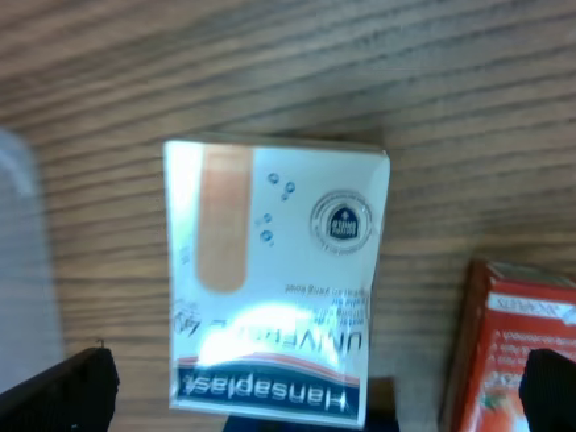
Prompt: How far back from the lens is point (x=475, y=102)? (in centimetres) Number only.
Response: 16.9

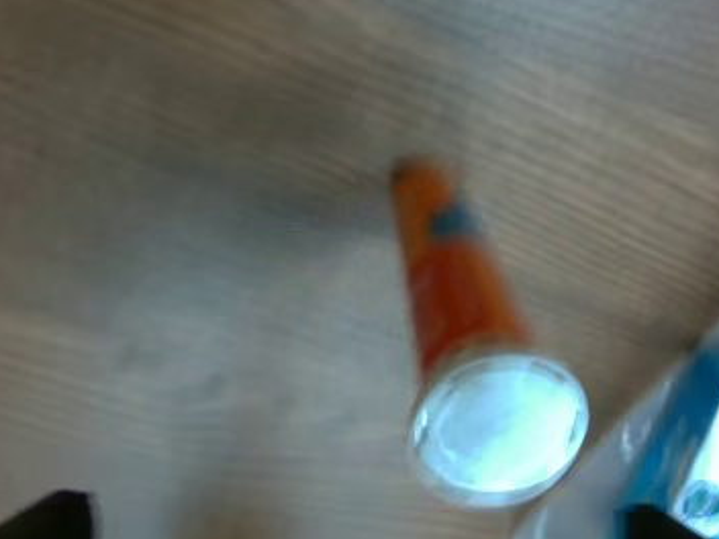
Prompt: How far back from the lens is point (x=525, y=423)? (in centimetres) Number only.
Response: 12.5

